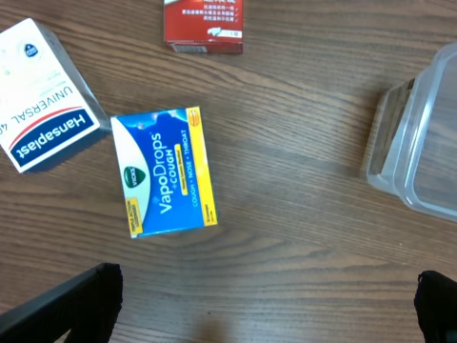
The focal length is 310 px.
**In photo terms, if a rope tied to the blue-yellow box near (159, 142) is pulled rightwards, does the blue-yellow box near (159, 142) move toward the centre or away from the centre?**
toward the centre

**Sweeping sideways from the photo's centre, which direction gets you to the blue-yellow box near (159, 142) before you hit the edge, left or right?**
left

